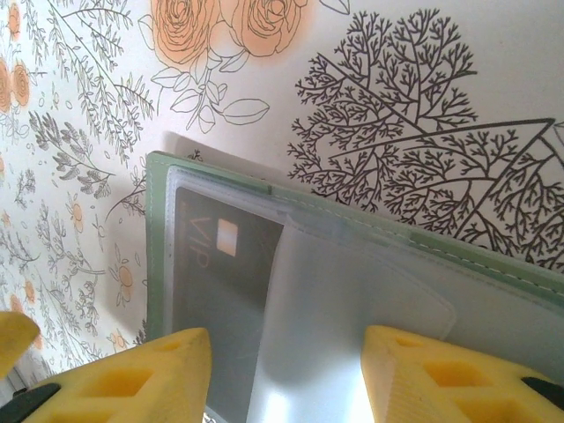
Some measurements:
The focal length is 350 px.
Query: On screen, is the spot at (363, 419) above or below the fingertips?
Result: Below.
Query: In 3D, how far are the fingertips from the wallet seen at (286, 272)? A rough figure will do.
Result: 0.02 m.
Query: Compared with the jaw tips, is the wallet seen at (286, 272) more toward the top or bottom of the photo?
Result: Top.
